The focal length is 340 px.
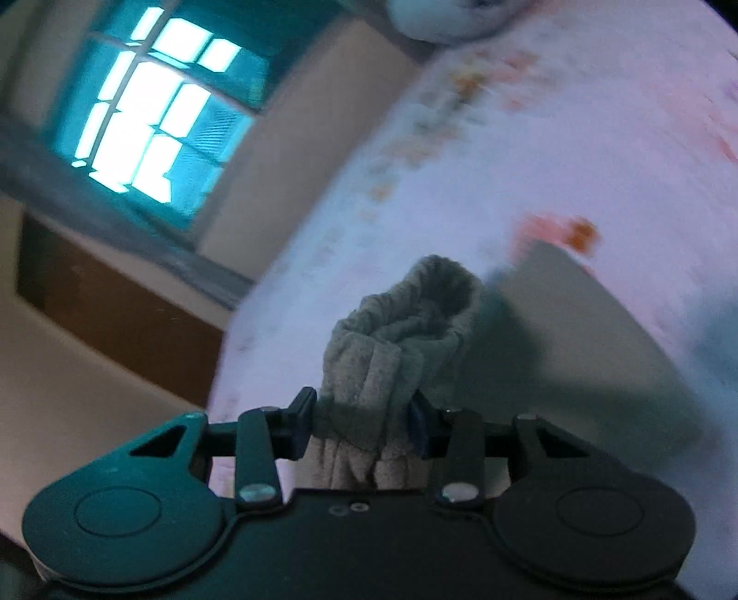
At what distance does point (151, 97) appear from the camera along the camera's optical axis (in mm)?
1316

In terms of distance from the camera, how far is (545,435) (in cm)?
7.9

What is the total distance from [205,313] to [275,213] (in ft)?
2.536

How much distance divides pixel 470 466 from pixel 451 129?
55.8 centimetres

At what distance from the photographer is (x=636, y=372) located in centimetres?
13.7

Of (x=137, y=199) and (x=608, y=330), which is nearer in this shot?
(x=608, y=330)

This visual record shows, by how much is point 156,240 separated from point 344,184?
1236 mm

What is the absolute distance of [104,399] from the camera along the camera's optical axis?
1900 millimetres

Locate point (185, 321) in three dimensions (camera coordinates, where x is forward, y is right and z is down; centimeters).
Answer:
(196.0, -113.6, 3.4)

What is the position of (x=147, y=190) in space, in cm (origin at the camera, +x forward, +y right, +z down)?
(161.5, -127.0, -72.9)

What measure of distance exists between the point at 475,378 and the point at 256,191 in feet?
5.456

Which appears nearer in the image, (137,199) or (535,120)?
(535,120)

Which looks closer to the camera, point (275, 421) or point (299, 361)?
point (275, 421)

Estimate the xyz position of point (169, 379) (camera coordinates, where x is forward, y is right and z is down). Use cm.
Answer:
(222.8, -145.9, 47.5)

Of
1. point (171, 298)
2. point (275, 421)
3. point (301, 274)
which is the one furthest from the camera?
point (171, 298)

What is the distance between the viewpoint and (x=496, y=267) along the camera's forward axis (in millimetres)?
273

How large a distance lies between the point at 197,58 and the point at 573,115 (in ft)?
6.177

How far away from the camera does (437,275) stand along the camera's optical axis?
16.1 centimetres

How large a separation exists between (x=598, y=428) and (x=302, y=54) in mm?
1803

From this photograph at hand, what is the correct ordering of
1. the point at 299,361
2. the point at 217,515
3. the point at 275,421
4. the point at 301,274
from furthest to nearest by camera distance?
the point at 301,274, the point at 299,361, the point at 275,421, the point at 217,515

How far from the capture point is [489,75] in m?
0.480

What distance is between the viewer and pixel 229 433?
0.086 meters

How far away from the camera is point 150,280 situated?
1.766 m
